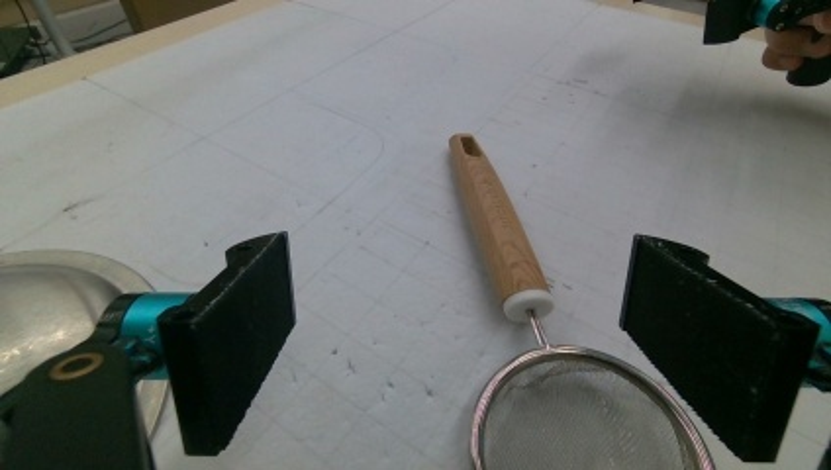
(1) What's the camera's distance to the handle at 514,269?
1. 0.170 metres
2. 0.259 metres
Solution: 1
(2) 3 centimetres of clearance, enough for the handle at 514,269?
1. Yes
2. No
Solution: 1
